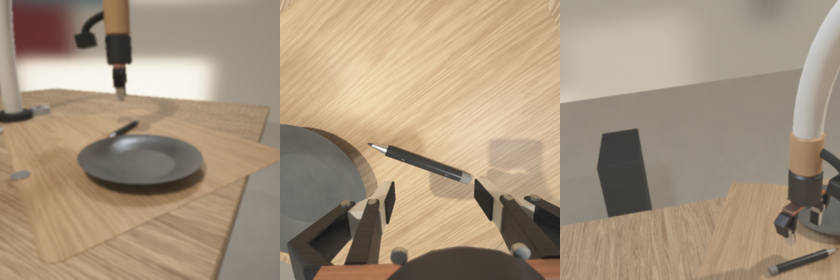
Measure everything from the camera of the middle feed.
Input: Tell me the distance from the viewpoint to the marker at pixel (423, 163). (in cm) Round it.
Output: Its depth is about 17 centimetres.
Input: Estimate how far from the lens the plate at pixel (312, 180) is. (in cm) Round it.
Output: About 18 centimetres from the camera.
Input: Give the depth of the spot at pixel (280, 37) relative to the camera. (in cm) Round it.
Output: It's roughly 15 centimetres from the lens.
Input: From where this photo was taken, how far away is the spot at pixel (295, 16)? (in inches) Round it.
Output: 6 inches from the camera.
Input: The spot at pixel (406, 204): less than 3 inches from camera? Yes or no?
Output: no
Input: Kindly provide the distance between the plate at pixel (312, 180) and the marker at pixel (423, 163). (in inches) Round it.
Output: Approximately 6 inches.
